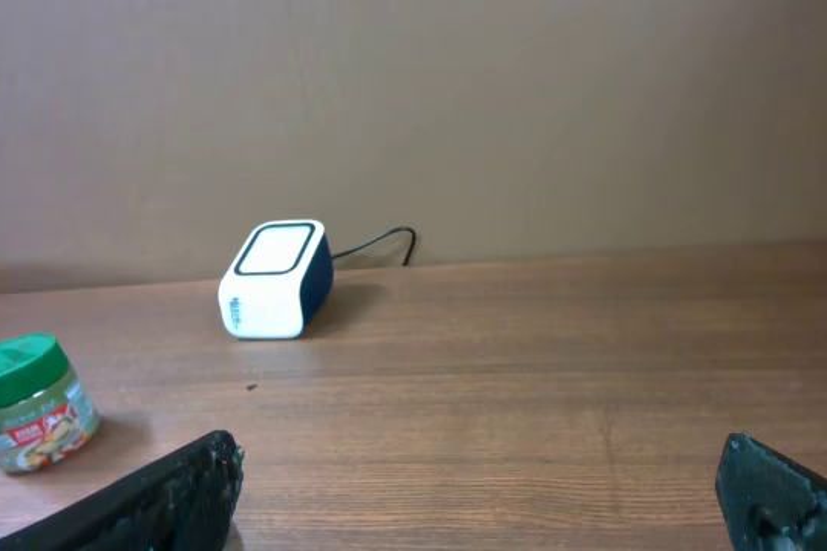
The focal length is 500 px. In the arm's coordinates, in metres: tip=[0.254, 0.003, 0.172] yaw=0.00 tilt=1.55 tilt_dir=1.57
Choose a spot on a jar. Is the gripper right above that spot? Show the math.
Jar: at (46, 420)
Where the gripper would land: below the image
Error right in the image ≈ -0.328 m
Error up in the image ≈ 0.204 m
Image right, in the arm's axes = (cos(yaw), sin(yaw)) = (cos(0.00), sin(0.00)) = (1.000, 0.000)
Image up, in the arm's axes = (-sin(yaw), cos(yaw)) = (0.000, 1.000)
Move = error right × image right + error up × image up = -0.328 × (1.000, 0.000) + 0.204 × (0.000, 1.000) = (-0.328, 0.204) m
Target = tip + move = (0.254, 0.003) + (-0.328, 0.204) = (-0.074, 0.207) m
Distance to move = √((-0.328)² + 0.204²) = 0.386 m
Lined up (within 0.02 m)? 0.386 ≥ 0.02, so no
